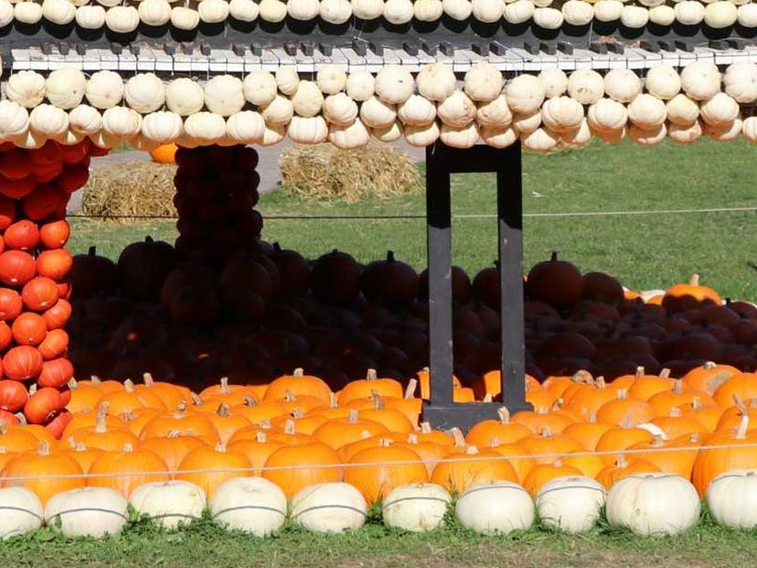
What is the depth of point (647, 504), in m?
5.750
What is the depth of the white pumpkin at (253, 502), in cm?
578.1
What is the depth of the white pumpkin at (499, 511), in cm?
577.0
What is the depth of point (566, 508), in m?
5.789
